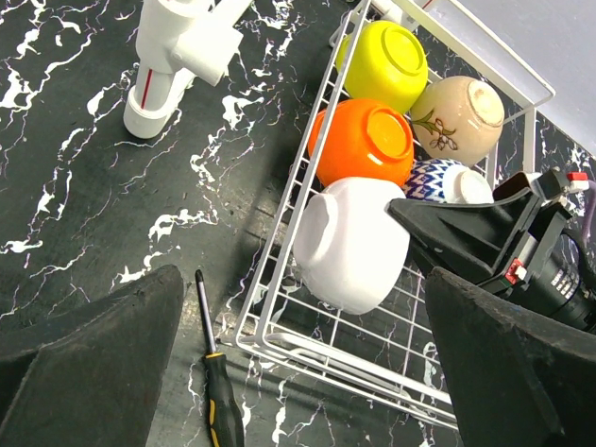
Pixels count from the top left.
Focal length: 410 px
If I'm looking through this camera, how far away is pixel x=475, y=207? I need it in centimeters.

Approx. 29.3 cm

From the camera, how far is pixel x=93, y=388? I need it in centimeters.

Approx. 8.8 cm

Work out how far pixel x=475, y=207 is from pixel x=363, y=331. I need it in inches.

Approx. 7.5 in

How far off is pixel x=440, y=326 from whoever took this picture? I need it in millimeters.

Approx. 132 mm

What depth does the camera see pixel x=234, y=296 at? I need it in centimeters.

Approx. 37.4 cm

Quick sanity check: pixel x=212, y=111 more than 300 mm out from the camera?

Yes

